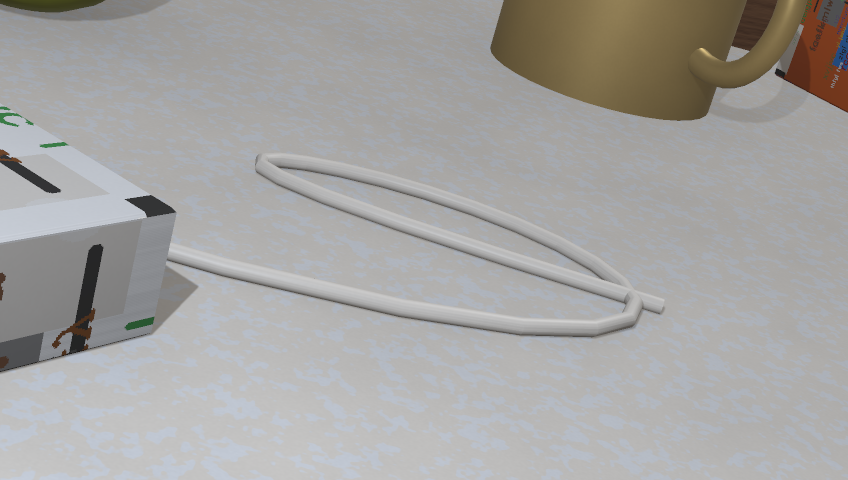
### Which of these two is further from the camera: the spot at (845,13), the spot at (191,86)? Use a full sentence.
Comparing how far the spot at (845,13) and the spot at (191,86) are from the camera, the farther is the spot at (845,13).

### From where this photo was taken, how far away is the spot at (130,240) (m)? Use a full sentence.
From the viewpoint of this photo, the spot at (130,240) is 0.274 meters away.

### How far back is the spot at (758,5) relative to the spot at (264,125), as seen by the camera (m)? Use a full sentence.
How much farther the spot at (758,5) is than the spot at (264,125) from the camera: 3.098 meters.

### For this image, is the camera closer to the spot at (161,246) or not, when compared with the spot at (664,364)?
yes

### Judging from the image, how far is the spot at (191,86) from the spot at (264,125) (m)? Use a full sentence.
The direct distance between the spot at (191,86) and the spot at (264,125) works out to 0.031 meters.

